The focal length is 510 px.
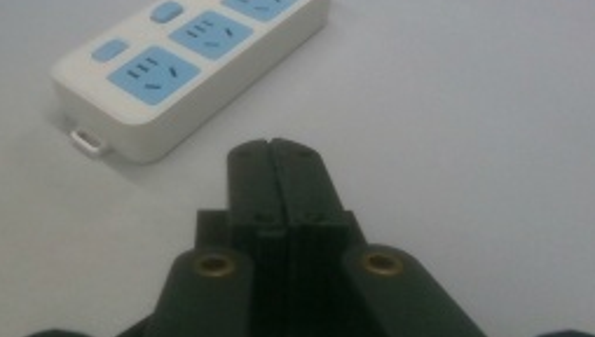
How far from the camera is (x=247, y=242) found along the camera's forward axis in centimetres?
8.2

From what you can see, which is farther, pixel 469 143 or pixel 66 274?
pixel 469 143

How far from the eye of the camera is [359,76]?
29.3 cm

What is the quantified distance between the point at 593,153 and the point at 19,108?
11.53 inches

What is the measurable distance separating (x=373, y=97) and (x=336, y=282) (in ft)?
0.709

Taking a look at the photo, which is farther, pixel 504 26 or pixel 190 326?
pixel 504 26

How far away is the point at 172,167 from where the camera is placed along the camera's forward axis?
0.238m

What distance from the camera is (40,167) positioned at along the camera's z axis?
0.759 ft

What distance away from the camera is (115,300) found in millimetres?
194

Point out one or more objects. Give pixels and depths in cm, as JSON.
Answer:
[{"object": "strip", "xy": [197, 59], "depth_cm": 24.8}]

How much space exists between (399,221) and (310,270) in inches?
6.08

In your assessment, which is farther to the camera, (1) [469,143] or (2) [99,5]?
(2) [99,5]

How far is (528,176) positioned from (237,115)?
14.2cm

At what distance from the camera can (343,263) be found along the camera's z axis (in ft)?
0.246

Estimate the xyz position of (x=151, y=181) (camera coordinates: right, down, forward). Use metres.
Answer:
(-0.069, 0.006, 0.232)

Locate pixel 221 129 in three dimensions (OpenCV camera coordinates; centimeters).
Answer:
(-3.9, -2.0, 25.7)

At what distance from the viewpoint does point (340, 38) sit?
31.5 cm

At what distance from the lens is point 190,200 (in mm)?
228
